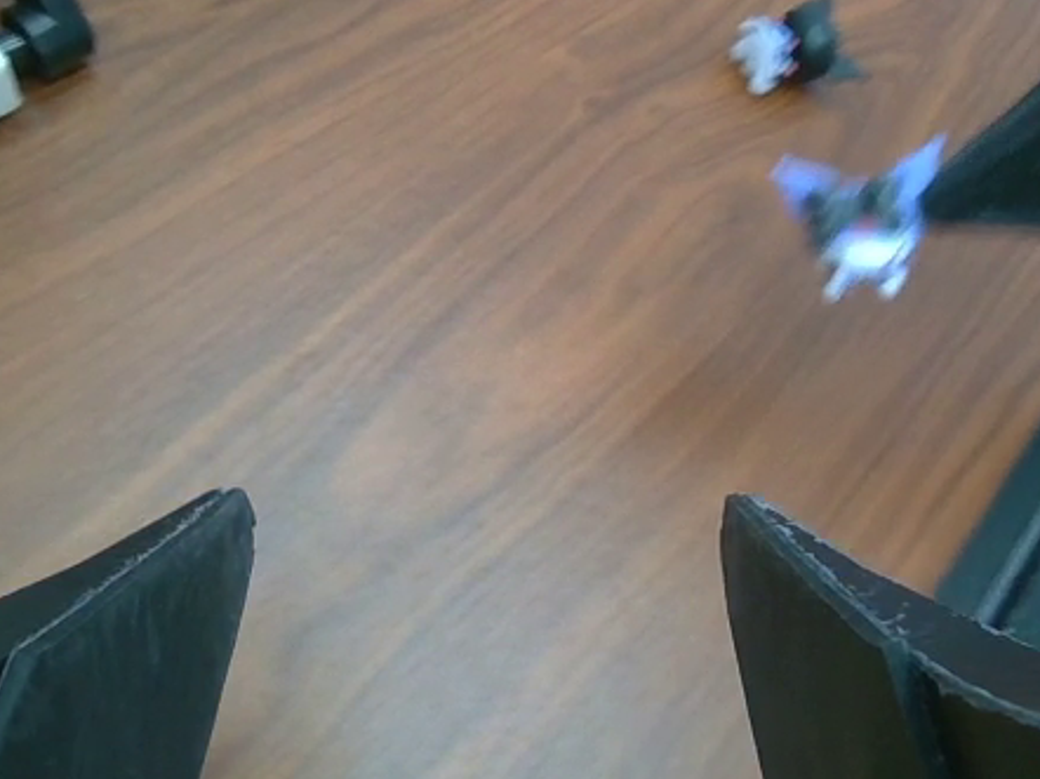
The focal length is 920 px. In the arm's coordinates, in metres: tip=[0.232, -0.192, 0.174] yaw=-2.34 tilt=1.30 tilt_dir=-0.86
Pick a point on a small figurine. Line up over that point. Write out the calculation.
Small figurine: pixel (794, 50)
Going straight down, the gripper lands at: (340, 649)
Gap right in the image ≈ 0.189 m
Gap up in the image ≈ 0.285 m
Image right, in the arm's axes = (cos(yaw), sin(yaw)) = (cos(-2.34), sin(-2.34)) = (-0.696, -0.718)
Image up, in the arm's axes = (-sin(yaw), cos(yaw)) = (0.718, -0.696)
Move = gap right · image right + gap up · image up = 0.189 · (-0.696, -0.718) + 0.285 · (0.718, -0.696) = (0.073, -0.334) m
Goal = tip + move = (0.232, -0.192) + (0.073, -0.334) = (0.305, -0.526) m
Length of the move = √(0.073² + (-0.334)²) = 0.342 m
Lined up before moving (within 0.02 m)? 0.342 ≥ 0.02, so no
